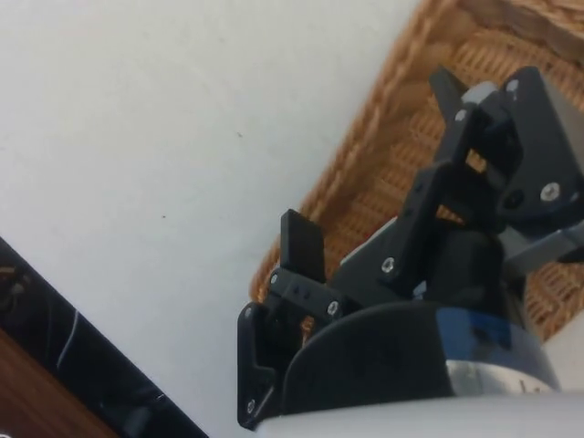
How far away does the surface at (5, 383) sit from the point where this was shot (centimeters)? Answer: 75.3 cm
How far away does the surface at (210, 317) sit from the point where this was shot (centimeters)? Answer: 54.2 cm
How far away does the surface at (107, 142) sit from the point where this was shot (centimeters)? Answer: 45.6 cm
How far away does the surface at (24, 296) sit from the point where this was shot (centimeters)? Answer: 110.0 cm
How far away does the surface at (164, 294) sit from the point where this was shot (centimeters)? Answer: 54.0 cm
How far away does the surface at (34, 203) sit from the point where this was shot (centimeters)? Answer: 51.5 cm
